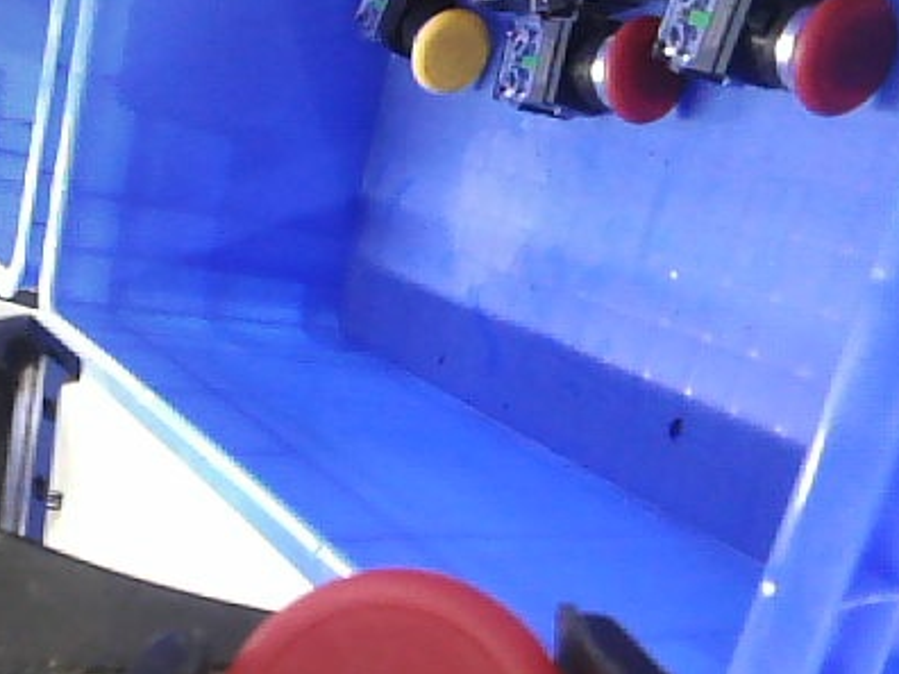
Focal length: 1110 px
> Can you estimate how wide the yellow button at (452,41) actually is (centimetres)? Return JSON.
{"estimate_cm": 3.7}
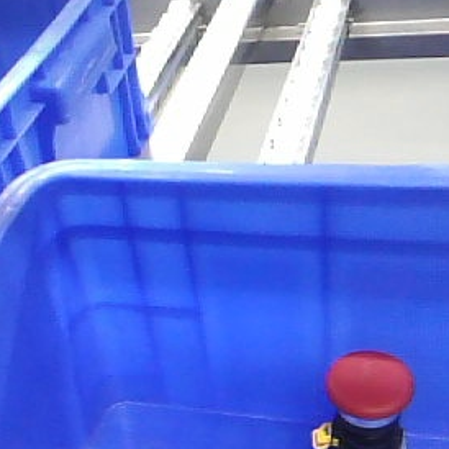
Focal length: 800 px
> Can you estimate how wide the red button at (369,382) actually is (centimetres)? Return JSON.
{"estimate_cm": 3.6}
